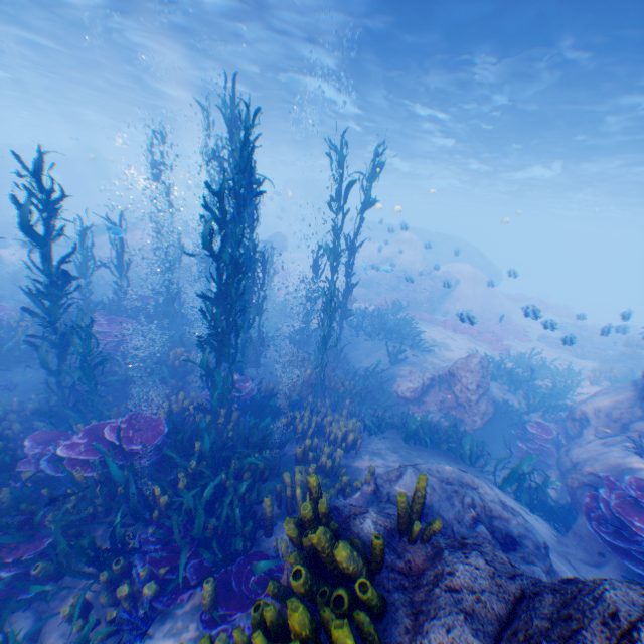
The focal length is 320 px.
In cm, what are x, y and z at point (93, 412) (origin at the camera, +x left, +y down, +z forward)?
(546, 215, 768)

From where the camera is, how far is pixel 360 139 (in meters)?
27.1

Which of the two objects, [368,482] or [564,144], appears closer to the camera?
[368,482]

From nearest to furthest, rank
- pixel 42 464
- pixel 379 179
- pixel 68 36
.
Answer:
1. pixel 42 464
2. pixel 68 36
3. pixel 379 179

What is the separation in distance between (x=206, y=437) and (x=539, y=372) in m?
17.2

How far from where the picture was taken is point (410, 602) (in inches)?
110

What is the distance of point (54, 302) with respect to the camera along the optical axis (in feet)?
23.3

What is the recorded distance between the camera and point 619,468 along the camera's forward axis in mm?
7383

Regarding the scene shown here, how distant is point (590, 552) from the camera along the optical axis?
588cm

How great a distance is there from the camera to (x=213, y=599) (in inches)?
168

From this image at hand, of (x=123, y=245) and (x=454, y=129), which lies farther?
(x=454, y=129)

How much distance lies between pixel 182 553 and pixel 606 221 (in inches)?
2858

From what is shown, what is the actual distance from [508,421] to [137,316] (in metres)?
13.9

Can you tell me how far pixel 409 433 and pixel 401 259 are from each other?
24462mm

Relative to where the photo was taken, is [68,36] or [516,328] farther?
[516,328]

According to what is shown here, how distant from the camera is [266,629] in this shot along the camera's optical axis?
8.77 ft

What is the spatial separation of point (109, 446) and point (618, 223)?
2927 inches

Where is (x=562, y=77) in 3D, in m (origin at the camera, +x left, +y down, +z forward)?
(-9.87, -9.99, 13.19)

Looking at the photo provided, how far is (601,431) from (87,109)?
4570 centimetres

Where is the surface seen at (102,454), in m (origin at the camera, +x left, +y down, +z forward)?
(3.98, 2.39, 5.82)

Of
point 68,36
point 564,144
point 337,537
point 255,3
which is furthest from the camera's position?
point 564,144

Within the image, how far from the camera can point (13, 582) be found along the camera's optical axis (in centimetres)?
475

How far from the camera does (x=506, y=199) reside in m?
47.0
